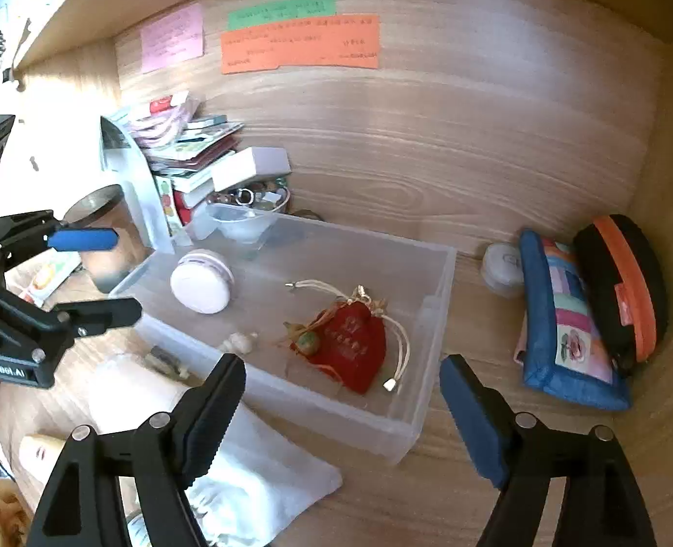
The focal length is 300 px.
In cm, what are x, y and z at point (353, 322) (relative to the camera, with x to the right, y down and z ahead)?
(1.4, 4.0, 24.5)

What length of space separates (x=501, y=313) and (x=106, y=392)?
1.185 ft

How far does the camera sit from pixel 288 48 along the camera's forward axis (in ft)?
0.891

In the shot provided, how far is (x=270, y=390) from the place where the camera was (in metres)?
0.163

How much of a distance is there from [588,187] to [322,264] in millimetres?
309

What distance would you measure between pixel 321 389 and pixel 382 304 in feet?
0.305

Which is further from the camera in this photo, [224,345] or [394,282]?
[394,282]

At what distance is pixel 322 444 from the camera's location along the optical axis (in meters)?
0.193

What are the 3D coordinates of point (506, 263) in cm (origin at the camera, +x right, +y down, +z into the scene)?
(19.1, -1.2, 30.1)

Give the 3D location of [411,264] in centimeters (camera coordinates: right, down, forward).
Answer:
(6.6, -0.8, 25.9)

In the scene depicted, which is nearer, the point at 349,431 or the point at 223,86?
the point at 349,431

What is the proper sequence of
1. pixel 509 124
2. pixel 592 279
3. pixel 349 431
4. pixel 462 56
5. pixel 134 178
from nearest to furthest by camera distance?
pixel 349 431, pixel 592 279, pixel 462 56, pixel 509 124, pixel 134 178

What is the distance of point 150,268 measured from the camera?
242mm

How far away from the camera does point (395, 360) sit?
0.232m

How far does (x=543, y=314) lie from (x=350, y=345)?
0.541 feet

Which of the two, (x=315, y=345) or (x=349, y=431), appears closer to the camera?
(x=349, y=431)

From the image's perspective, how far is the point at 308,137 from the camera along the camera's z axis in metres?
0.341

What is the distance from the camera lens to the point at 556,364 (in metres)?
0.172

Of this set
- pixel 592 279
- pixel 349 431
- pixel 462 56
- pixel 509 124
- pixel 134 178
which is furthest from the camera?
pixel 134 178

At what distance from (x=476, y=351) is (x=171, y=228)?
38.3 cm

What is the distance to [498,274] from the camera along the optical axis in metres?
0.296

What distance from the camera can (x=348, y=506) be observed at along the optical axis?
156 millimetres

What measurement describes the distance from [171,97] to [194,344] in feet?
1.098
